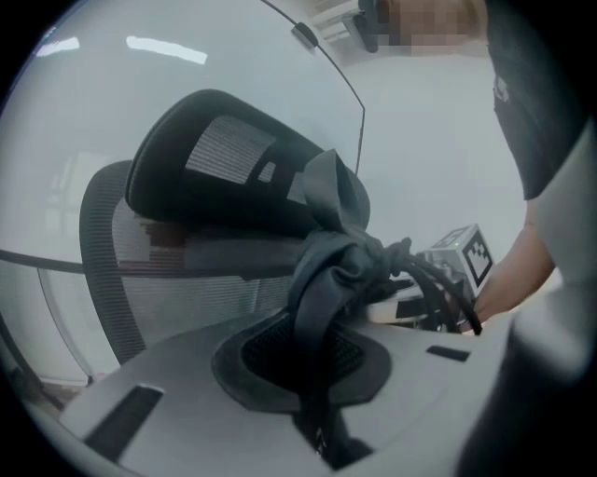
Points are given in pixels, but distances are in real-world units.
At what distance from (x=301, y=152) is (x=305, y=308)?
24.0 centimetres

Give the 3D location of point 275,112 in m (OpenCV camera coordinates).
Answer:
(-0.057, -0.322, 0.284)

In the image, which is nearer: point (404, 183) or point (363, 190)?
point (363, 190)

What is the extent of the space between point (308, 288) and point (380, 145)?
3.236ft

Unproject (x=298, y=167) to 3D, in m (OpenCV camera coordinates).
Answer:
(0.000, -0.127, 0.234)

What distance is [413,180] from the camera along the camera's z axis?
59.8 centimetres

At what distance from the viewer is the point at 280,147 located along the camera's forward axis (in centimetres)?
19.8

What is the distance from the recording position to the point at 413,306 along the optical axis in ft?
0.357

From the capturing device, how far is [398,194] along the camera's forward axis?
64.1 cm

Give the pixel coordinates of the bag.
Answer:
[326,270]

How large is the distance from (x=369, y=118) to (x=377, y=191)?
56.2cm

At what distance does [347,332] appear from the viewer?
71mm

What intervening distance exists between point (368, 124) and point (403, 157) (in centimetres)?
34.9

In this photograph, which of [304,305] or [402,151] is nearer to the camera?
[304,305]

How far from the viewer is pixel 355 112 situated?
1.745 ft

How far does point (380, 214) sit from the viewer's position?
68.2 centimetres

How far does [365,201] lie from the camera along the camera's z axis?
0.846 ft
